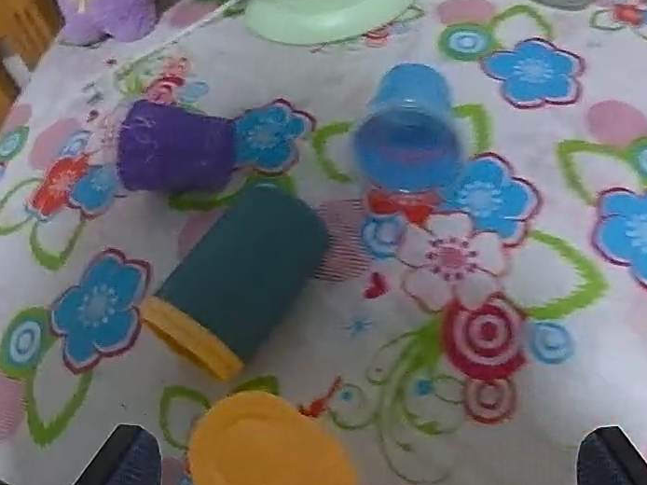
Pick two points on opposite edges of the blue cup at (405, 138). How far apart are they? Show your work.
Actual size ≈ 8.9 cm
Edges: (396, 65), (412, 193)
Apparent size = √((412 - 396)² + (193 - 65)²) = 129 px
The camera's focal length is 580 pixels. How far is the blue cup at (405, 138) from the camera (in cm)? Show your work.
Distance from the camera = focal length × actual size / apparent size = 580 × 8.9 / 129 = 40.0 cm
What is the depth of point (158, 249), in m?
0.39
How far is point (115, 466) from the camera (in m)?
0.10
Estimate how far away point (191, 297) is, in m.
0.30
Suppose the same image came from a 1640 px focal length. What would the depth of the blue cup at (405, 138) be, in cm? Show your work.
Distance from the camera = focal length × actual size / apparent size = 1640 × 8.9 / 129 = 113.1 cm
